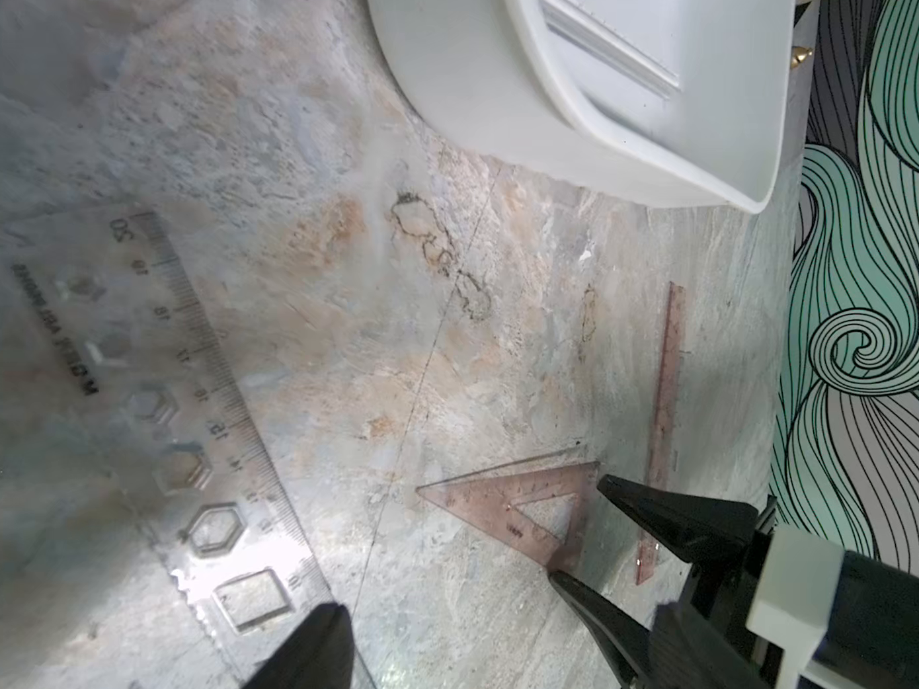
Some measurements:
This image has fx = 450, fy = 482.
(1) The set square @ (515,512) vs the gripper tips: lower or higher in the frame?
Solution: higher
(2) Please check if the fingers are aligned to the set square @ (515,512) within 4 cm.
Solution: no
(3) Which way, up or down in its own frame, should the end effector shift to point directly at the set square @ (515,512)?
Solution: down
